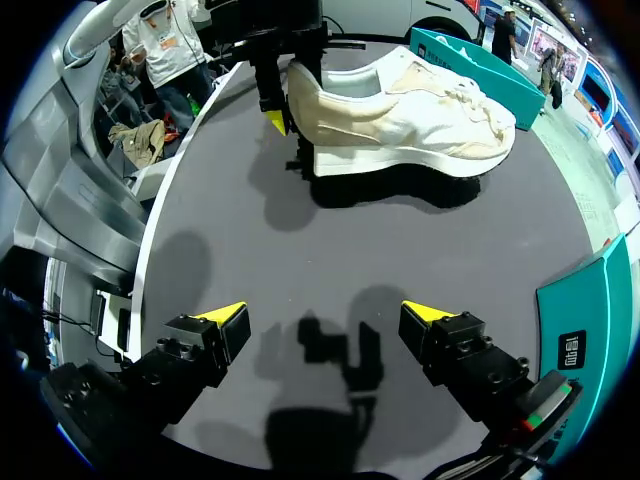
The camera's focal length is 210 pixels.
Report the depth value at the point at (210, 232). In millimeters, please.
275
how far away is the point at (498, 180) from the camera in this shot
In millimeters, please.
277
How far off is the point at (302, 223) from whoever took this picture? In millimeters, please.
268
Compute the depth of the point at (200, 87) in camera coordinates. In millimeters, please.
836
